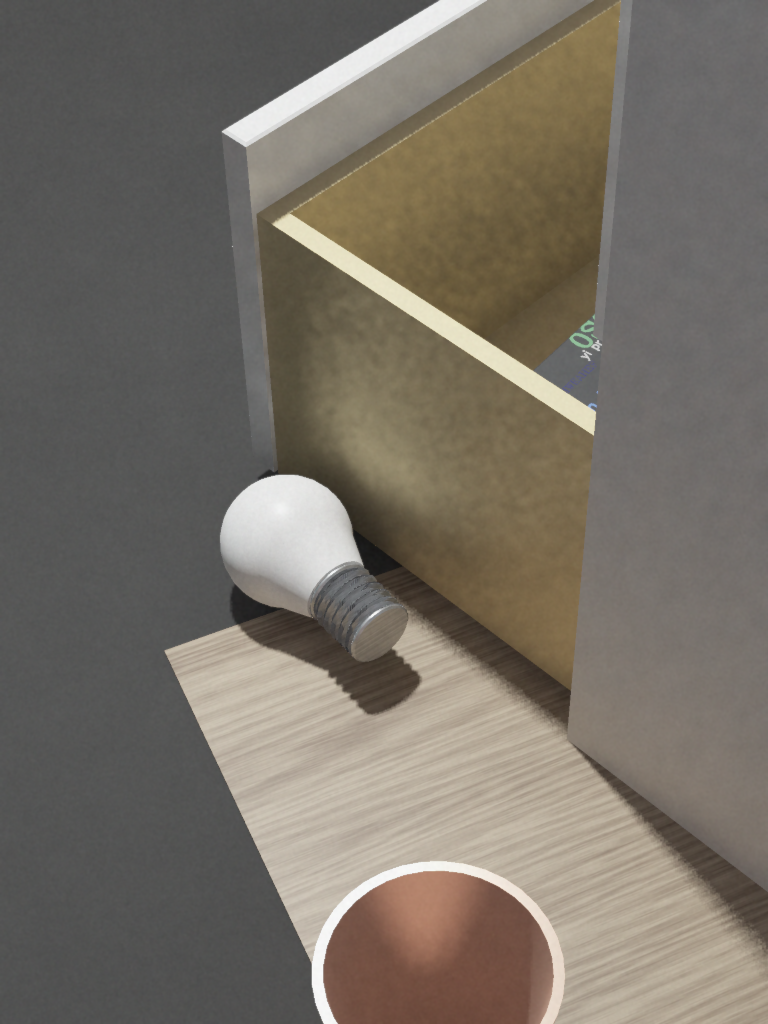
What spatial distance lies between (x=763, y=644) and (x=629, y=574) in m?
0.050

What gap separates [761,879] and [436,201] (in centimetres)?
27.1

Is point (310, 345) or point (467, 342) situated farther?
point (310, 345)

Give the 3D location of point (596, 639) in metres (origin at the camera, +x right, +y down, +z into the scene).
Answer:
(0.069, 0.041, 0.635)

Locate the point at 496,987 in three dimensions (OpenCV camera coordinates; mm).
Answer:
(33, 140, 579)

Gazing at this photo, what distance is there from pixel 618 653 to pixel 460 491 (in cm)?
8.3

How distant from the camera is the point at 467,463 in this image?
2.157 feet

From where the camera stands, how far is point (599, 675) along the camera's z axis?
2.120 feet

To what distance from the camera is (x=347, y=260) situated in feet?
2.135

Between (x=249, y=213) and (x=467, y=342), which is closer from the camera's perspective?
(x=467, y=342)

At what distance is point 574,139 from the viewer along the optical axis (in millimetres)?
776

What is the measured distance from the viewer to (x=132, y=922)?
25.27 inches

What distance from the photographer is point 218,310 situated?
2.752 ft

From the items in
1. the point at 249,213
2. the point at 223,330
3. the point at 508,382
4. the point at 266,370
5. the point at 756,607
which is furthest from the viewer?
the point at 223,330

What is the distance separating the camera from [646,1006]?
0.618 m

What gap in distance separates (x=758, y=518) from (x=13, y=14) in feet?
1.942

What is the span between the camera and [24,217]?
0.882 m
